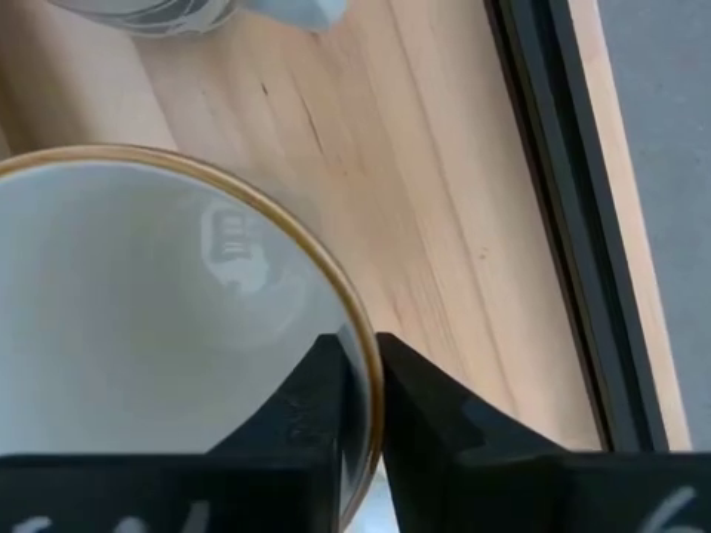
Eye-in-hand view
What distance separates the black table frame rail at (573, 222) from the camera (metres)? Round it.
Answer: Approximately 0.22 metres.
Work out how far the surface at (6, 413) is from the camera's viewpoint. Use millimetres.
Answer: Approximately 104 millimetres.
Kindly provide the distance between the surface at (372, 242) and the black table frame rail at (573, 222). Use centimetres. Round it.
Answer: Approximately 9 centimetres.
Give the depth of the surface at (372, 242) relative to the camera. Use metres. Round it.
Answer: Approximately 0.21 metres.
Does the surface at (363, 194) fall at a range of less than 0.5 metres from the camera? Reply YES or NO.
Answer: YES.
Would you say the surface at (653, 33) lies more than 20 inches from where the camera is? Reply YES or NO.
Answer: YES.
